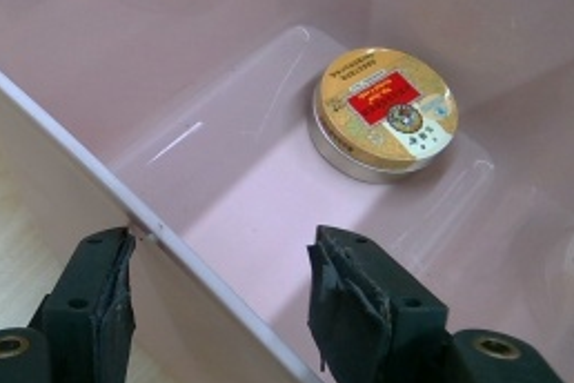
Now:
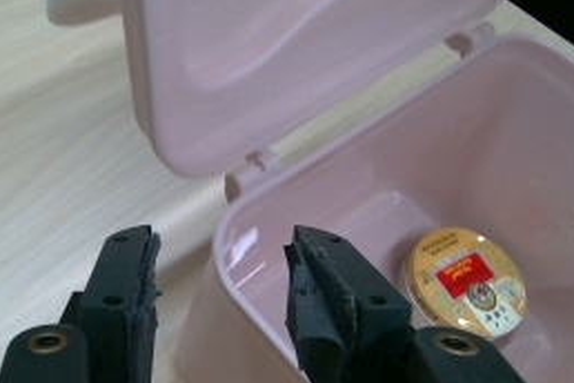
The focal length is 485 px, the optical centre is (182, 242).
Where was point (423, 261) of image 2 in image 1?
[333, 87]
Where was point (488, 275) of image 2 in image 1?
[412, 94]
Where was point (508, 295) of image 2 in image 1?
[436, 113]
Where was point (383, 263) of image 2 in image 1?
[295, 105]
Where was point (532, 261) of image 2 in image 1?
[462, 72]
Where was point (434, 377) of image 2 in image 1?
on the gripper
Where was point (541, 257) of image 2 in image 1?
[471, 63]
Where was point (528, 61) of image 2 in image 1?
out of view
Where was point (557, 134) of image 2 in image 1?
out of view
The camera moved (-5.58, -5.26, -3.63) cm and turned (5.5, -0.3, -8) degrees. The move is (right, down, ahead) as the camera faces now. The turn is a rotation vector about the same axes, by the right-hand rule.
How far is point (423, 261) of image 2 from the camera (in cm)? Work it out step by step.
Match in image 1: (333, 87)
Lens distortion: small
Corrected for the turn = (333, 87) rotated by (-5.5, 0.3, 8) degrees = (349, 159)
Parallax in y = 159 - 261 = -102 px
Pixels from centre = 159 - 242 = -83 px
Depth = (focal length * move down - pixels from centre * move ahead) / parallax = (485 * (-5.26) - (-83) * (-3.63)) / (-102) = (-2551.1 - 301.29) / (-102) = -2852.39 / (-102) = 28.0 cm
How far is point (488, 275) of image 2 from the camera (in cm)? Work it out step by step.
Match in image 1: (412, 94)
Lens distortion: small
Corrected for the turn = (412, 94) rotated by (-5.5, 0.3, 8) degrees = (425, 176)
Parallax in y = 176 - 275 = -99 px
Pixels from centre = 176 - 242 = -66 px
Depth = (focal length * move down - pixels from centre * move ahead) / parallax = (485 * (-5.26) - (-66) * (-3.63)) / (-99) = (-2551.1 - 239.58) / (-99) = -2790.68 / (-99) = 28.2 cm
